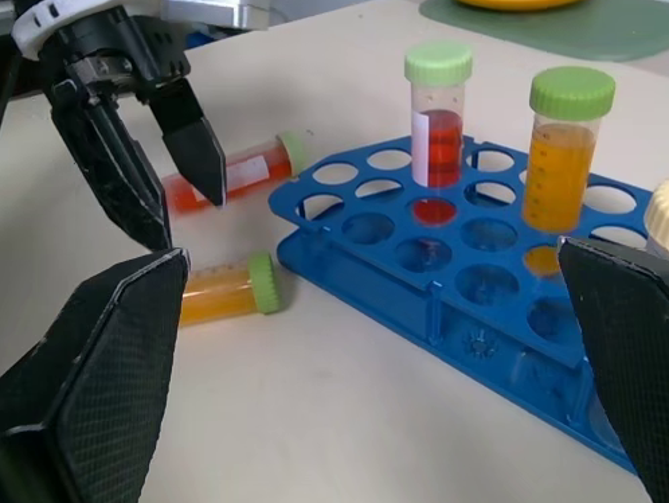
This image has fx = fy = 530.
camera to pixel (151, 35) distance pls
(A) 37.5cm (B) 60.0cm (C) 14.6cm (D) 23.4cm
D
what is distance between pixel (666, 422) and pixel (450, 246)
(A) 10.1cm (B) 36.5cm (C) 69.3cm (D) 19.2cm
D
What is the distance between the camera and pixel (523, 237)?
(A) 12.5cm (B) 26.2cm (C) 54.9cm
B
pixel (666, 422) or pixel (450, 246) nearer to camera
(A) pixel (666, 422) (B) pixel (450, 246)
A
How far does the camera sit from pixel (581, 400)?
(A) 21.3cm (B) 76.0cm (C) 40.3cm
A
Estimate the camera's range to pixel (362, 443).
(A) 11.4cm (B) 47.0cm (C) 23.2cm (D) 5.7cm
C
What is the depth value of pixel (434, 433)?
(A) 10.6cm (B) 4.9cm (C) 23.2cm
C
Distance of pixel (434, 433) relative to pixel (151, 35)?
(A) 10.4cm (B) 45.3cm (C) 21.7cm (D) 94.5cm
C
